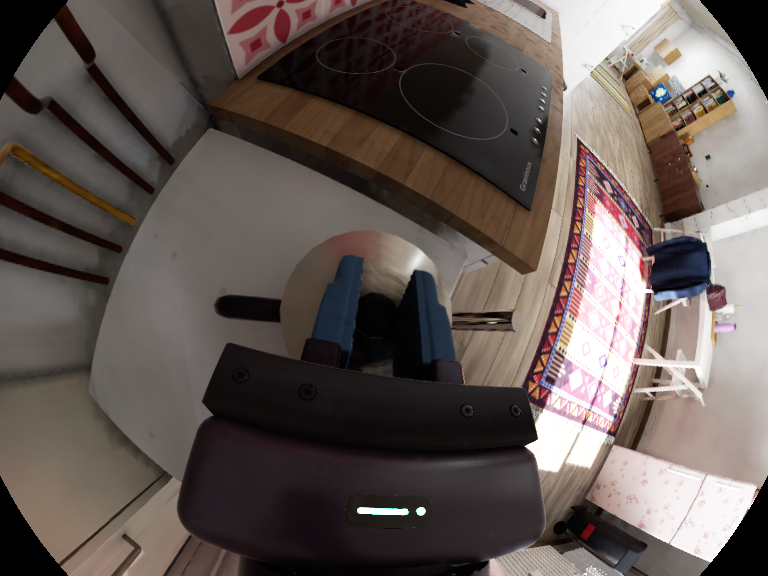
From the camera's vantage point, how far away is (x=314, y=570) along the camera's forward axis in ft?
0.090

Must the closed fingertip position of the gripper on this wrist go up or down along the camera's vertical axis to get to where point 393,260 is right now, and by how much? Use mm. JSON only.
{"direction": "up", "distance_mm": 19}

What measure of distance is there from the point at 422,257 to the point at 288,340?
4.10 inches

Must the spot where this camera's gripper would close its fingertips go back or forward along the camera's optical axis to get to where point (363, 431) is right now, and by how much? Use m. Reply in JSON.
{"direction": "back", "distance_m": 0.077}

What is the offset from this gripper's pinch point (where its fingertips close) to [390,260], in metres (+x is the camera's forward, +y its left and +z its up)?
(0.029, -0.006, 0.019)

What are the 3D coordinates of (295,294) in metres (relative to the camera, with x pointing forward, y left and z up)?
(0.154, 0.055, -0.004)

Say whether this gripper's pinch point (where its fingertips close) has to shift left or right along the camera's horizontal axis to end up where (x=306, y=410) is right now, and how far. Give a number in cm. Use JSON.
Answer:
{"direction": "left", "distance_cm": 1.6}

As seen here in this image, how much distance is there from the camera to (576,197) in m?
1.558

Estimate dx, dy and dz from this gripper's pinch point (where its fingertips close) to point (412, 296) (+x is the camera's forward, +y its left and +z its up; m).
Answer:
(-0.019, -0.014, -0.002)

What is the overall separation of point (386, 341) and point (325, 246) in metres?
0.072

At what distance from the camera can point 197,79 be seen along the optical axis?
1.020ft

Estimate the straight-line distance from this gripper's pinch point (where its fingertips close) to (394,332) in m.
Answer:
0.023

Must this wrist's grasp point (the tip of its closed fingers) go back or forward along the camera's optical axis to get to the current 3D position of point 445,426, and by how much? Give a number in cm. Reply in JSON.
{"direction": "back", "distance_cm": 7.2}

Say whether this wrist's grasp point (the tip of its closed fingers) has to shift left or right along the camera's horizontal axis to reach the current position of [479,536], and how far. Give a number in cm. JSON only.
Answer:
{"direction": "right", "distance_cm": 2.4}

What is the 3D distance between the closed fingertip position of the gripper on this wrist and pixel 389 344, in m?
0.037

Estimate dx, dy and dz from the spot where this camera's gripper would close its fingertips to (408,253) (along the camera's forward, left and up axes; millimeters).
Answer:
(38, -18, 25)

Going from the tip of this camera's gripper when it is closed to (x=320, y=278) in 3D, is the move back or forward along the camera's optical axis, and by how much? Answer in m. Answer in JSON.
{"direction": "forward", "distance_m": 0.021}

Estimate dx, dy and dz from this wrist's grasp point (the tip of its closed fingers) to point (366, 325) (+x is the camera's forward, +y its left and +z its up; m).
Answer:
(-0.004, 0.007, -0.017)

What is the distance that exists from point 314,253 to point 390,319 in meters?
0.069

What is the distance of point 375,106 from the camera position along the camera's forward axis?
1.072ft
